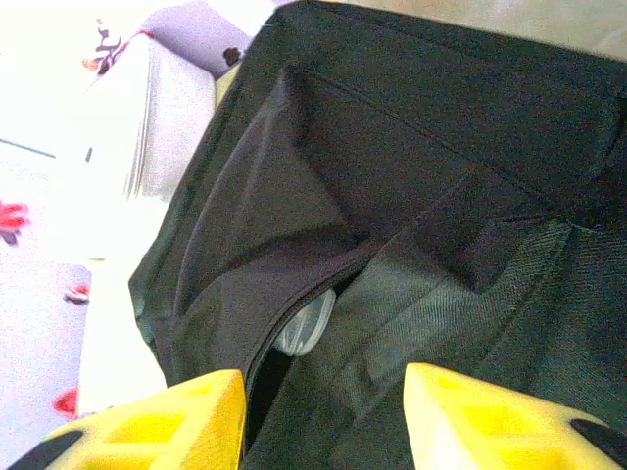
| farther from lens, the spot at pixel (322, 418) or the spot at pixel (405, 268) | the spot at pixel (322, 418) |
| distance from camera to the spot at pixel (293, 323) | 17.7 centimetres |
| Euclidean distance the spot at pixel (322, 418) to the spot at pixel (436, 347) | 7.4 centimetres |
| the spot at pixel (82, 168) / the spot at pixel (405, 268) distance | 44.4 centimetres |
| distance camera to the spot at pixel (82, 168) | 45.2 centimetres |
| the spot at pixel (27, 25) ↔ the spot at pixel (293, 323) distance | 48.5 centimetres |
